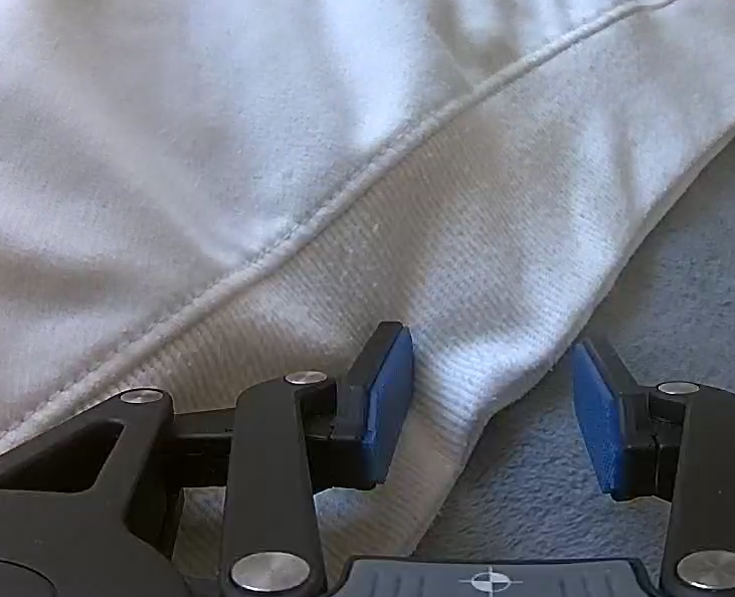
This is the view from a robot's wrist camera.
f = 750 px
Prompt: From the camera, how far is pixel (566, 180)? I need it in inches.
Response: 7.5 inches

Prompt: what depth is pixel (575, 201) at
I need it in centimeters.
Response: 18.9 centimeters

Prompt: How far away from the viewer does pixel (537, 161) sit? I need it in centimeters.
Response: 19.0 centimeters

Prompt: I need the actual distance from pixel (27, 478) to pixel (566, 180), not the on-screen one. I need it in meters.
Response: 0.153 meters

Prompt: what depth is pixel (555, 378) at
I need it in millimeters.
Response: 172 millimeters

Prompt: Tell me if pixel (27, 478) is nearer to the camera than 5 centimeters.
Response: No

